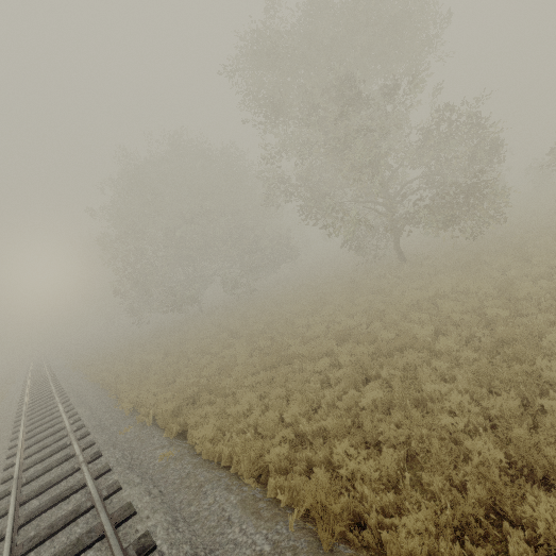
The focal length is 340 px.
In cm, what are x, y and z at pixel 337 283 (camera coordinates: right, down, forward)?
(408, 35, 2417)

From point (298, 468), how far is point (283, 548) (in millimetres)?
1940

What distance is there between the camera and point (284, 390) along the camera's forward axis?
975 centimetres

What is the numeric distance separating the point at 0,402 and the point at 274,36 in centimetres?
3464

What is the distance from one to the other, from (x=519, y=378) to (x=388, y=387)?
106 inches

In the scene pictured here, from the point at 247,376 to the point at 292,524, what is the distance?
665cm

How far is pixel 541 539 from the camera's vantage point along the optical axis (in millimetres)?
3770

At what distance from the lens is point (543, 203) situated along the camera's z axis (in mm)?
24927

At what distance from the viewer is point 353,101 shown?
13910 millimetres

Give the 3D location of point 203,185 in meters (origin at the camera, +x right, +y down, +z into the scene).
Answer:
(-7.19, -8.84, 31.85)

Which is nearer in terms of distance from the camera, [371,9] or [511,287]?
[511,287]

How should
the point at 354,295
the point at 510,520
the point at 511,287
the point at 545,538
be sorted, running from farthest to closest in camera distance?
the point at 354,295
the point at 511,287
the point at 510,520
the point at 545,538

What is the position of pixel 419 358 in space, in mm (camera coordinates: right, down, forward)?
(3640, 2093, 9170)

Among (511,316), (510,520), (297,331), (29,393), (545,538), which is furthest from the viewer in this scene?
(29,393)

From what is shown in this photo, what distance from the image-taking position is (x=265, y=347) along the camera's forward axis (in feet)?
50.0

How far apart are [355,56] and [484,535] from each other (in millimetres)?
20407

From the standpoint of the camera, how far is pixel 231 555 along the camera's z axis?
4794 mm

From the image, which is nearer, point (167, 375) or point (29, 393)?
point (167, 375)

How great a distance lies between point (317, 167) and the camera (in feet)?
83.2

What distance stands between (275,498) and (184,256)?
28951mm

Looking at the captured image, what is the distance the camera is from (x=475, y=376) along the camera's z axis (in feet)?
24.2
